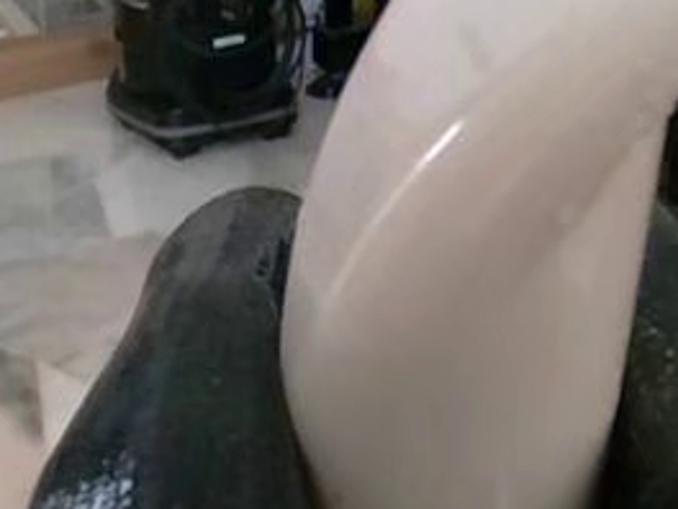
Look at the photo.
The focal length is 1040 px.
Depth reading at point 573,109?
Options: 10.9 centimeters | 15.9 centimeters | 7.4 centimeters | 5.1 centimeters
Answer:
7.4 centimeters
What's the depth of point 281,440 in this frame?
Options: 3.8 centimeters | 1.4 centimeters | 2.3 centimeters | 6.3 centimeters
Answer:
6.3 centimeters
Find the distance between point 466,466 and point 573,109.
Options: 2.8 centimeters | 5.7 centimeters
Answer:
2.8 centimeters
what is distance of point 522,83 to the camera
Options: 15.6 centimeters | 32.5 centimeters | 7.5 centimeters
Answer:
7.5 centimeters
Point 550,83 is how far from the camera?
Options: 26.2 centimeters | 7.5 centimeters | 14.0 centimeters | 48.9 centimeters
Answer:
7.5 centimeters
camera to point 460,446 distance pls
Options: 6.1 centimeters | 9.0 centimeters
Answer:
6.1 centimeters
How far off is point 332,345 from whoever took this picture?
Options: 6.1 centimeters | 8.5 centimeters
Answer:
6.1 centimeters
